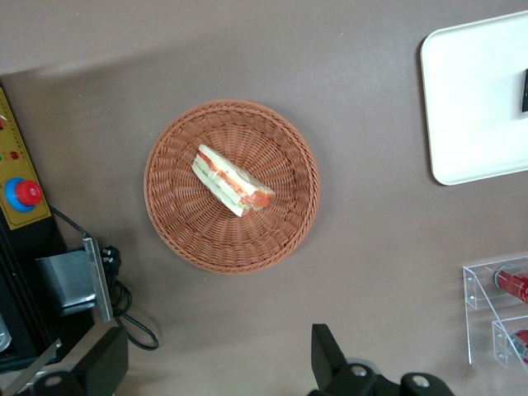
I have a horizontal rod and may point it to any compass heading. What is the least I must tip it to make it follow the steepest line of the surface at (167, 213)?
around 51 degrees

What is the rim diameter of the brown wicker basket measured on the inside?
around 0.27 meters

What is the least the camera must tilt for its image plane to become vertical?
around 80 degrees

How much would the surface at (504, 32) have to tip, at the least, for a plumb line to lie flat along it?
around 90 degrees

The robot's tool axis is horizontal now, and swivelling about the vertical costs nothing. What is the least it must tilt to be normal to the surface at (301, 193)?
around 37 degrees

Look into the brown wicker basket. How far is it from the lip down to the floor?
around 0.04 meters

